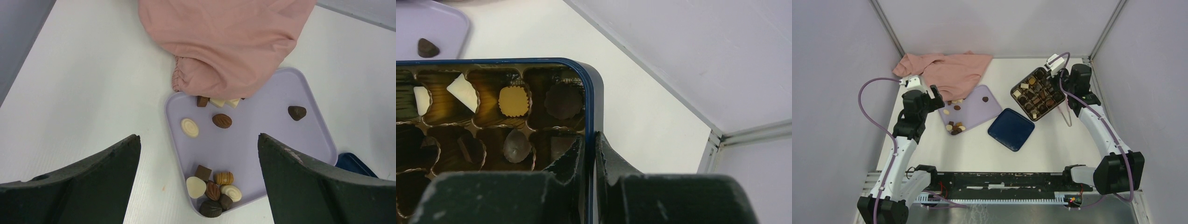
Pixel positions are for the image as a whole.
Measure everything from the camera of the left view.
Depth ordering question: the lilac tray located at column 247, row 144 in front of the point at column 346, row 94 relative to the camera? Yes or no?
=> yes
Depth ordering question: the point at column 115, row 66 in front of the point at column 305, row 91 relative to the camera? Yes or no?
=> yes
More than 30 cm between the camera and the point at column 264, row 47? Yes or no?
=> yes
